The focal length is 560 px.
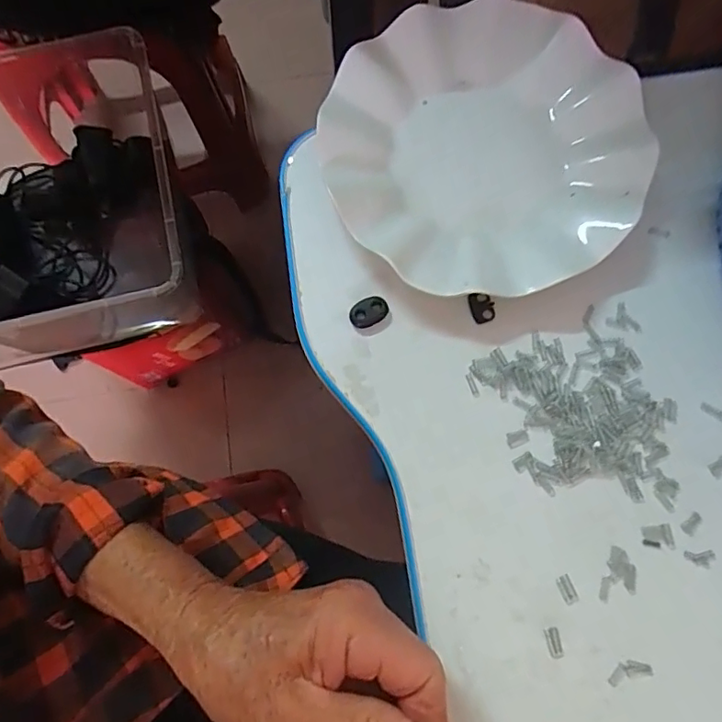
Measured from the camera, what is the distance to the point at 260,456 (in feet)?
3.113

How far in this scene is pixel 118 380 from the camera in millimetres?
1007

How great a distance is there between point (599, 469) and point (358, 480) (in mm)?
659

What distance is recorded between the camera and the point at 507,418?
0.294 metres

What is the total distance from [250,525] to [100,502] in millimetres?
141

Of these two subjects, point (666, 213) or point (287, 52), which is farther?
point (287, 52)

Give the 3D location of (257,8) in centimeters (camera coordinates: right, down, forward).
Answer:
(-19.0, -64.8, 102.5)

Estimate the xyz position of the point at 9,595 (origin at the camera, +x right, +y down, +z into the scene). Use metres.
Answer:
(-0.200, 0.134, 0.317)

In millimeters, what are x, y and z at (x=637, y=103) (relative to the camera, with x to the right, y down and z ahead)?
(160, -149, 323)

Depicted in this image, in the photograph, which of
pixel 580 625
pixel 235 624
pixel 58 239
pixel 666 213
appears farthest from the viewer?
pixel 58 239

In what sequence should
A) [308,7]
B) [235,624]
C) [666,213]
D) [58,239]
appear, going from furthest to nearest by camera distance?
[308,7] → [58,239] → [666,213] → [235,624]

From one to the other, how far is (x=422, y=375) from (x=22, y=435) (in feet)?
0.733

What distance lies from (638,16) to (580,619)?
48.9 cm

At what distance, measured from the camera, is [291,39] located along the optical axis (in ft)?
3.667

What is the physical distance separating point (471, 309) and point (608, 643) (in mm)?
178

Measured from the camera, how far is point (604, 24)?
18.37 inches

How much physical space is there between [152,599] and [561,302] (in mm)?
257

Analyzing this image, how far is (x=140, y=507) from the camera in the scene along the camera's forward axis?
295mm

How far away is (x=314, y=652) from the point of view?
21.9 cm

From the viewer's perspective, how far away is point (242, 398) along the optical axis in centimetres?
97.8

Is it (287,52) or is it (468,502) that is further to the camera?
(287,52)

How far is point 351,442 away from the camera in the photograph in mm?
934

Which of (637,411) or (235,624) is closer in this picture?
(235,624)
